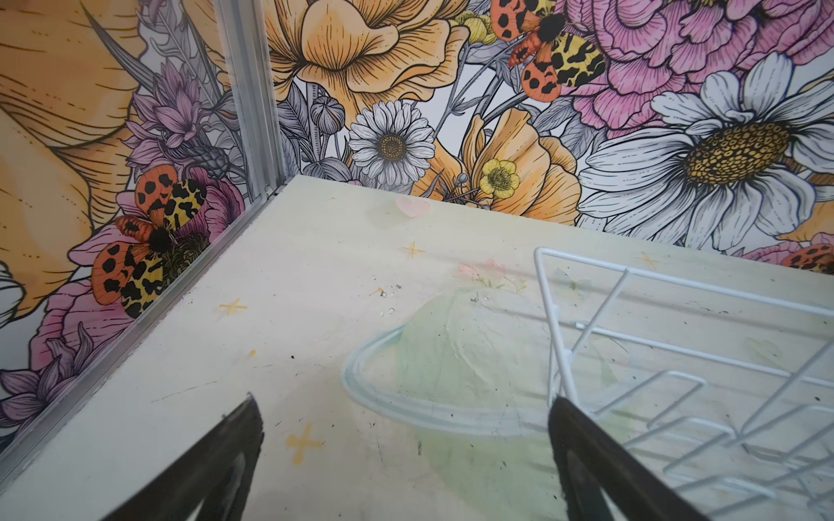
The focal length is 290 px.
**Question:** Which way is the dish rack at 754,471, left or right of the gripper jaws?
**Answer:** Right.

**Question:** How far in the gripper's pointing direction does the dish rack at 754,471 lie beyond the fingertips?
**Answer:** 63 mm.

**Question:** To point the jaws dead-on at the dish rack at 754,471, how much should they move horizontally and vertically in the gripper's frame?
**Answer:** Right: 261 mm / down: 148 mm.

